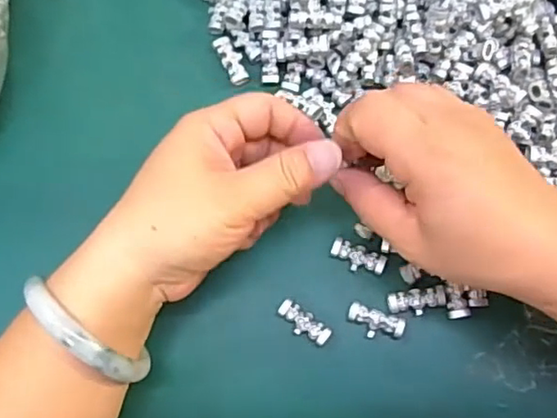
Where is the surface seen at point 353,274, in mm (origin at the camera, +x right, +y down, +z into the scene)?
(41, 35, 308)

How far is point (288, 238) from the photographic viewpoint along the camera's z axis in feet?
1.016

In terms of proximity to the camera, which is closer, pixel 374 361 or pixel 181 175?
pixel 181 175

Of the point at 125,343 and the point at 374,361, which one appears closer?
the point at 125,343

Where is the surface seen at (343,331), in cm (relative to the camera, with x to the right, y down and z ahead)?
(3.5, 6.5, 30.3)

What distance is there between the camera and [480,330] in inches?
11.95

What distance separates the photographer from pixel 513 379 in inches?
11.68

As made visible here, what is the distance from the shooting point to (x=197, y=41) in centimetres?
34.5

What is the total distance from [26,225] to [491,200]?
0.252m

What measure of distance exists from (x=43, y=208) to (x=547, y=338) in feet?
0.947

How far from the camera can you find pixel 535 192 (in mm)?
236

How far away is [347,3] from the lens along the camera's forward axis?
0.330m

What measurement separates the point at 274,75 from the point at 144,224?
14.0 cm

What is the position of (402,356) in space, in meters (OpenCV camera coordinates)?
(0.066, 0.078, 0.302)

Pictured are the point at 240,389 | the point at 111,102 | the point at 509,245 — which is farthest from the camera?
the point at 111,102

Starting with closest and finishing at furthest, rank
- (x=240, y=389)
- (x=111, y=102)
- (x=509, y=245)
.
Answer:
(x=509, y=245) < (x=240, y=389) < (x=111, y=102)

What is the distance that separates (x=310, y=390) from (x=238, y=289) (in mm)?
64

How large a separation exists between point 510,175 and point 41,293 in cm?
20.2

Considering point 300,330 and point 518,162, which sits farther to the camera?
point 300,330

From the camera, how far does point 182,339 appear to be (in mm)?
299

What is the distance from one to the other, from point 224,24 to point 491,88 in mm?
158

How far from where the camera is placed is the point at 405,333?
0.998 ft

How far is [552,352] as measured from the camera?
0.982 ft
